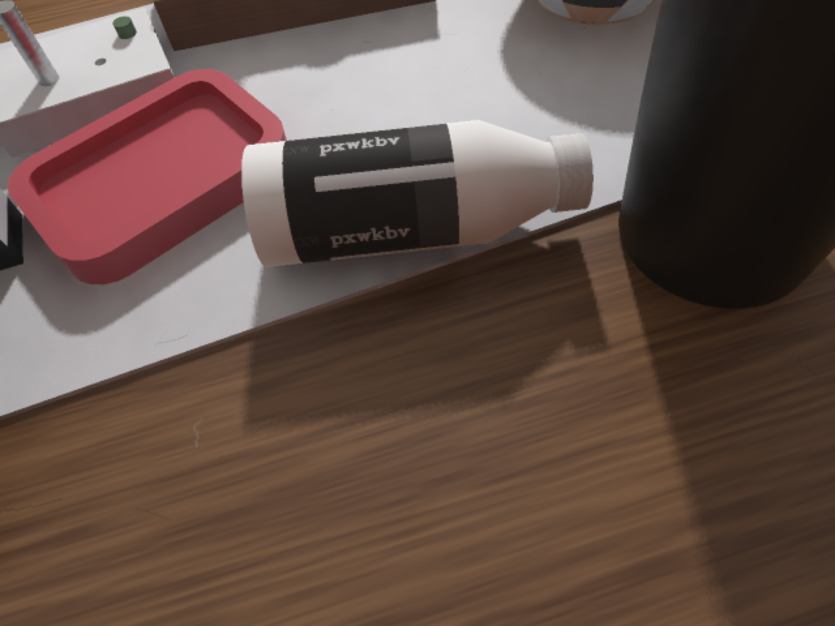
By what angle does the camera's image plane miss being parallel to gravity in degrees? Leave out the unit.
57
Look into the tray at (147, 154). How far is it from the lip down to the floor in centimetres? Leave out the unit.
0.8
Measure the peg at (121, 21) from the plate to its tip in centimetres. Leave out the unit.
0.7
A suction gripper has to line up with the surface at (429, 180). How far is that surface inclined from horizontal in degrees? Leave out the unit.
37
